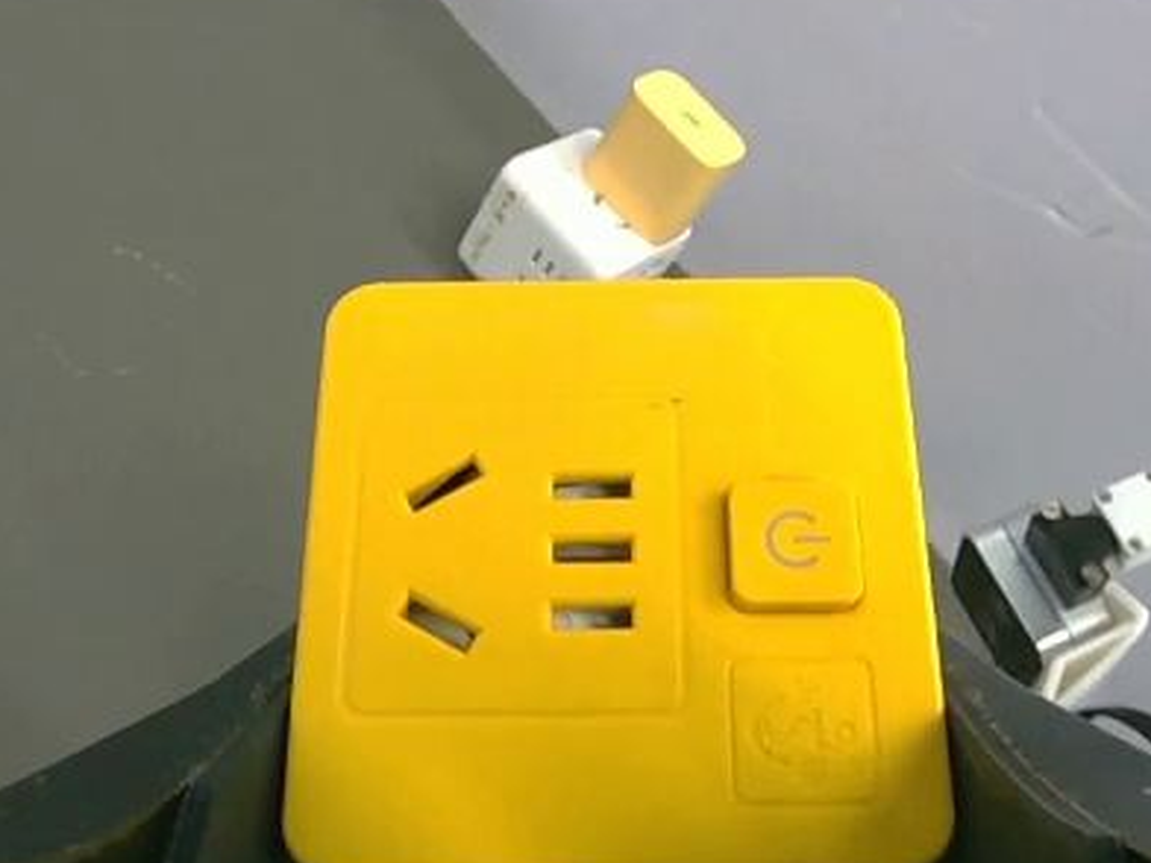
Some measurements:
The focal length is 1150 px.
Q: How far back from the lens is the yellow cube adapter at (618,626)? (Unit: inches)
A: 4.1 inches, roughly.
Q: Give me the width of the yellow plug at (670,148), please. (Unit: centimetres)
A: That'd be about 4.3 centimetres.
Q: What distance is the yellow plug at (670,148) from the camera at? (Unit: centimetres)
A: The depth is 38.9 centimetres.
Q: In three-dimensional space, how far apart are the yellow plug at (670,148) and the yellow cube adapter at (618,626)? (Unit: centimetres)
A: That's roughly 31.1 centimetres.
